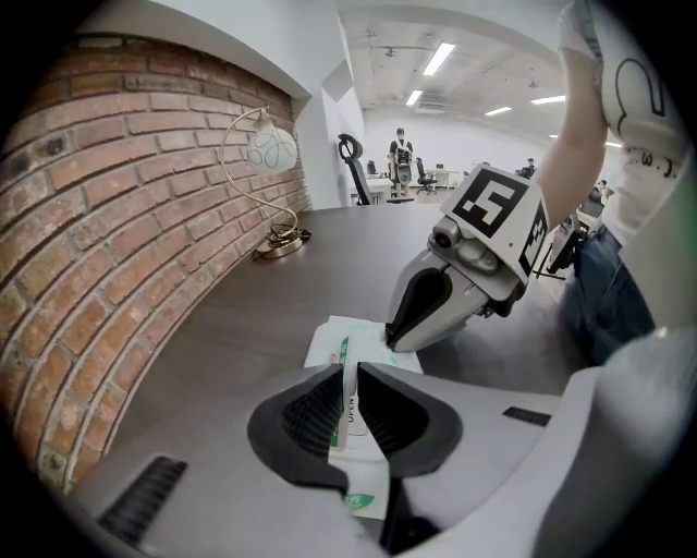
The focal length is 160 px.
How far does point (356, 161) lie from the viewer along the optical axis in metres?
0.913

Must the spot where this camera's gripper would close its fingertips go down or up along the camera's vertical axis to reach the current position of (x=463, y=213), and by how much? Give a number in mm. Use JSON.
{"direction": "up", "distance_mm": 115}

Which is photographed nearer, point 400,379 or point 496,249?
point 400,379

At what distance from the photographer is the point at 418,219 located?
0.575 m

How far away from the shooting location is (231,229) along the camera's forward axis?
0.446 meters

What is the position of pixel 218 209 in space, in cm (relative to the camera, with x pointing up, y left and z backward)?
(21.0, 39.7, -38.9)

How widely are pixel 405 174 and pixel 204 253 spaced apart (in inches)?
135.98

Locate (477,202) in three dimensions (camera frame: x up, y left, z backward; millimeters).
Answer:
(68, -111, -114)

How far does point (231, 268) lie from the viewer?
0.444 meters

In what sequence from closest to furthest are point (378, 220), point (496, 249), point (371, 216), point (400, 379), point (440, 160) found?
point (400, 379) < point (496, 249) < point (378, 220) < point (371, 216) < point (440, 160)

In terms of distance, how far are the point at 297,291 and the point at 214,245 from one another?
0.318m

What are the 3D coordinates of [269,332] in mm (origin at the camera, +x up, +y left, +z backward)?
(-88, 134, -245)

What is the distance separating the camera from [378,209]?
73.4 cm

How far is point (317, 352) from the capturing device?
0.544ft

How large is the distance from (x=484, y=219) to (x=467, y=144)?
6184 millimetres

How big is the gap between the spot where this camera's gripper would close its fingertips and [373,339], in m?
0.064

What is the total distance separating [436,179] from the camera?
4.086 meters

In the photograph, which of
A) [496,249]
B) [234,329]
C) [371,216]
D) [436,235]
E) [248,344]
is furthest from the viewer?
[371,216]

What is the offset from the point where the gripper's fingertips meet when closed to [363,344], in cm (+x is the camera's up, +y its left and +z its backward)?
(-1.4, -0.5, -5.2)

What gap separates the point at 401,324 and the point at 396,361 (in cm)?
3.9

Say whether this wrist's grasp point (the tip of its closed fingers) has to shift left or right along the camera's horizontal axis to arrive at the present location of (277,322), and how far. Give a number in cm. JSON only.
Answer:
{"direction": "left", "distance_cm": 13.5}

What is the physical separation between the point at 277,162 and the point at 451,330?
0.486m

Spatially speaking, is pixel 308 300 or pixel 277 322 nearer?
pixel 277 322

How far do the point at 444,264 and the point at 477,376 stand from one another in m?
0.144

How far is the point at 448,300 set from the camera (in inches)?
5.50

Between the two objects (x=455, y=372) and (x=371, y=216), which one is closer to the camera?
(x=455, y=372)

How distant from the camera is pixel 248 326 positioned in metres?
0.260
